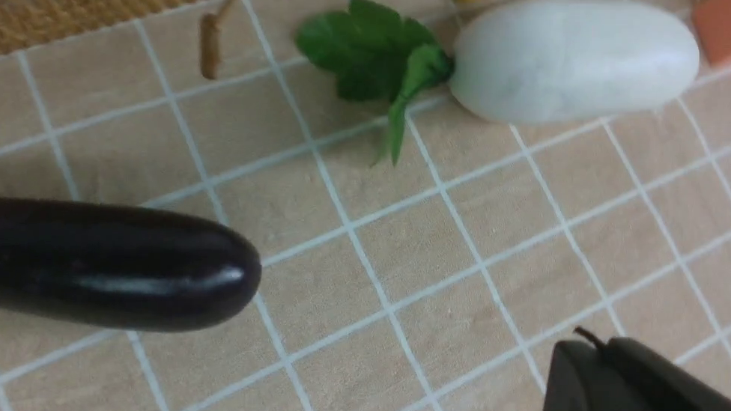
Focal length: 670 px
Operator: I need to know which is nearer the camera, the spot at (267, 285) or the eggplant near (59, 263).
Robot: The eggplant near (59, 263)
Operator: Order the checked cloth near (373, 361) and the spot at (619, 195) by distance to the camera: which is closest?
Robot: The checked cloth near (373, 361)
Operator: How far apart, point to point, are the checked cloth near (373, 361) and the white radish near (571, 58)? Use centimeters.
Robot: 14.8 cm
